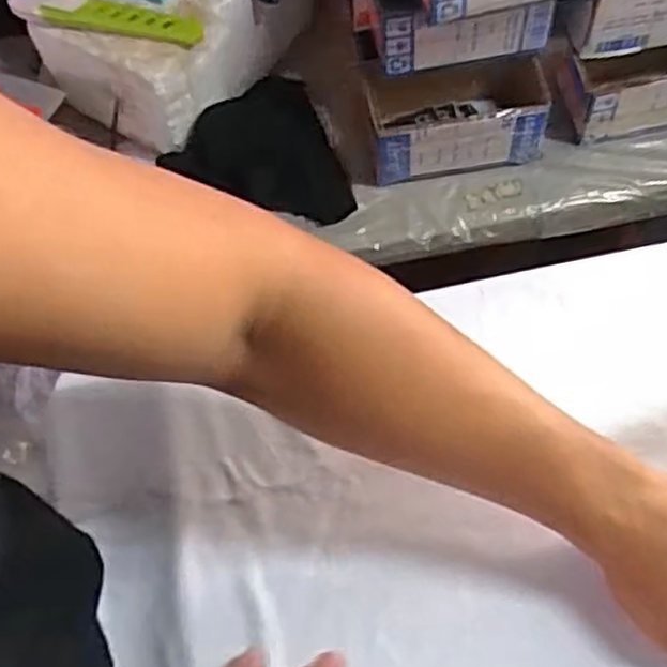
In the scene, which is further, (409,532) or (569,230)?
(569,230)

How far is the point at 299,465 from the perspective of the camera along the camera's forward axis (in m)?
0.468

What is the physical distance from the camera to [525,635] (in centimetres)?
41.4

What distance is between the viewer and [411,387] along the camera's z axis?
34.6 centimetres

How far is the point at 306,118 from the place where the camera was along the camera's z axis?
0.736m

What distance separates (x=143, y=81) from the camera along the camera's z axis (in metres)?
0.645

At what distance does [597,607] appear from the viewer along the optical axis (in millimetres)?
412

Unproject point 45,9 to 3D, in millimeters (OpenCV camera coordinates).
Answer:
(-235, -269, 657)

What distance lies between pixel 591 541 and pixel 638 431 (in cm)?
10.6

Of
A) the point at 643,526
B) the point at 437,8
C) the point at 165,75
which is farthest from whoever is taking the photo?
the point at 165,75

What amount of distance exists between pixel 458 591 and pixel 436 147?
0.390 metres

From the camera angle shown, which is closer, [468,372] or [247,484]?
[468,372]

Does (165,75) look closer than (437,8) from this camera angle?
No

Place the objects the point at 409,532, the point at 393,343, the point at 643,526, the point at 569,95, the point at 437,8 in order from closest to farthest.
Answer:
the point at 393,343, the point at 643,526, the point at 409,532, the point at 437,8, the point at 569,95

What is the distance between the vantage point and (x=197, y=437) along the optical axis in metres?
0.483

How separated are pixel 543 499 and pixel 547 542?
0.199ft

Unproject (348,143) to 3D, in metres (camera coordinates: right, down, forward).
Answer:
(0.017, -0.191, 0.766)

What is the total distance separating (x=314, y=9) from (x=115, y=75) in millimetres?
186

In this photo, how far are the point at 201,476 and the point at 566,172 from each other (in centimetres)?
44.4

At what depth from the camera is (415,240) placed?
0.687 metres

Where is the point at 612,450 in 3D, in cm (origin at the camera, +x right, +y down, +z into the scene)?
(14.9, 6.2, 39.4)

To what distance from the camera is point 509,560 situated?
42.8cm

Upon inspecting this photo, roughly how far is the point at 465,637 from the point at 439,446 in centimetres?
12.3
